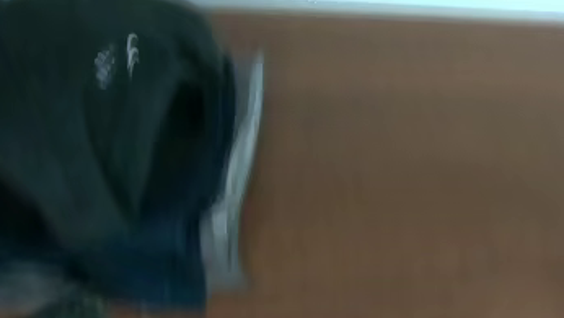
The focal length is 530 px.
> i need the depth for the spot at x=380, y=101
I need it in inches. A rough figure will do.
Looks like 22 in.
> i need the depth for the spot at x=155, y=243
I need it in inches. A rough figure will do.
Looks like 14 in.
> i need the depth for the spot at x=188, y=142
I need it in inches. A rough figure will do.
Looks like 17 in.
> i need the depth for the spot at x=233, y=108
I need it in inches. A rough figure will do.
Looks like 19 in.
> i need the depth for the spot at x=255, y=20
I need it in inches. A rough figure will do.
Looks like 25 in.
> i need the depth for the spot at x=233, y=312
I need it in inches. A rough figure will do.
Looks like 16 in.
